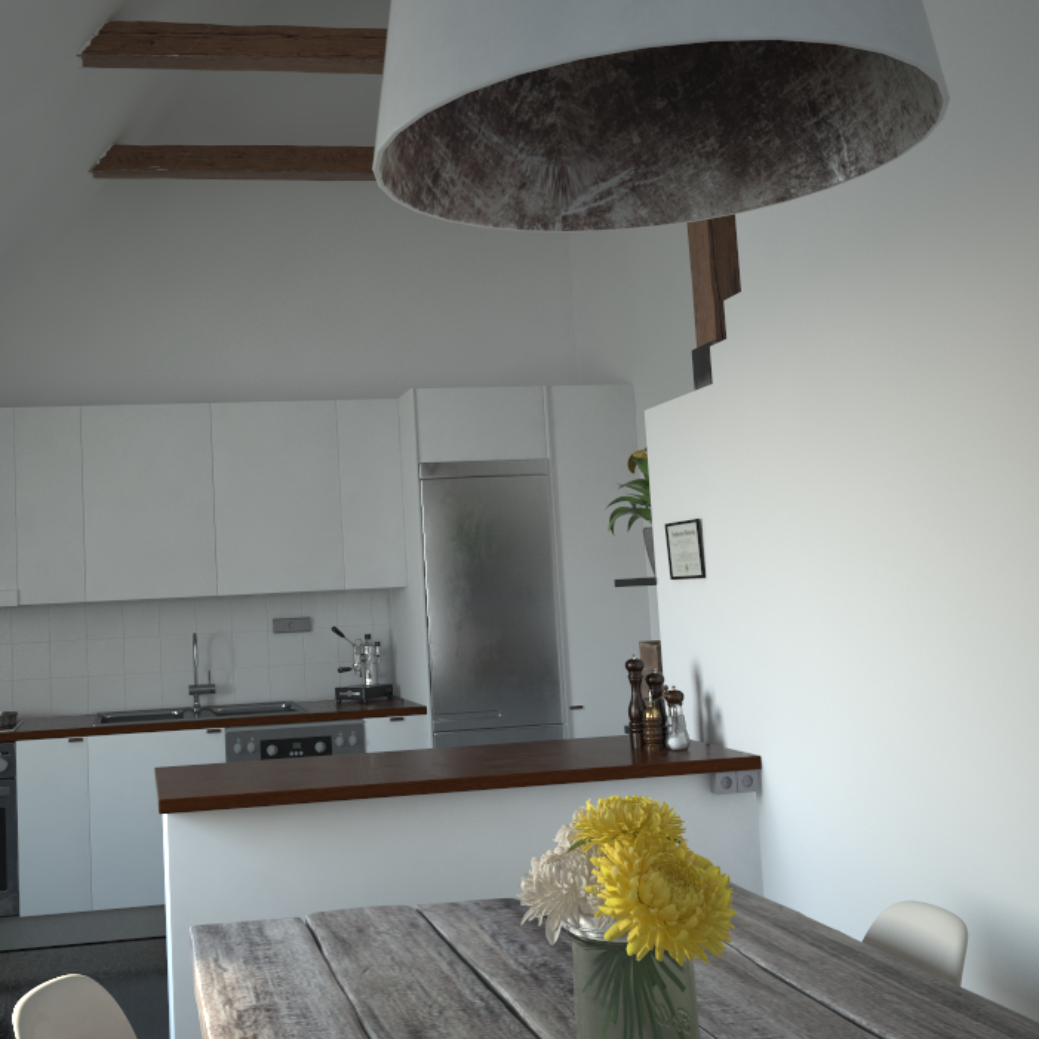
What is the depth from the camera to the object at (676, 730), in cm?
392.9
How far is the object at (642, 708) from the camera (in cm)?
405.4
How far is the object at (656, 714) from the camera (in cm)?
396.5
